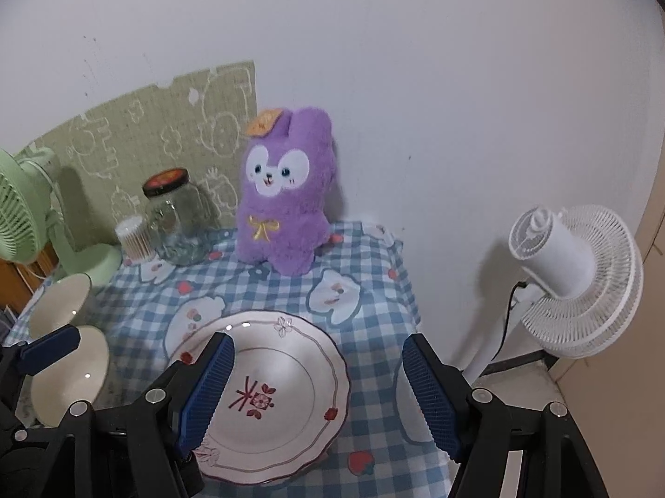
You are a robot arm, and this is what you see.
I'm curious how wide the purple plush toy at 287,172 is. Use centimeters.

about 11.0 cm

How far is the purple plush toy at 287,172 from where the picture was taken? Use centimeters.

about 33.5 cm

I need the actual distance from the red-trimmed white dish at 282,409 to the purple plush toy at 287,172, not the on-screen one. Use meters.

about 0.263 m

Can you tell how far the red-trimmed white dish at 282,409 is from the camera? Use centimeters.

about 23.8 cm

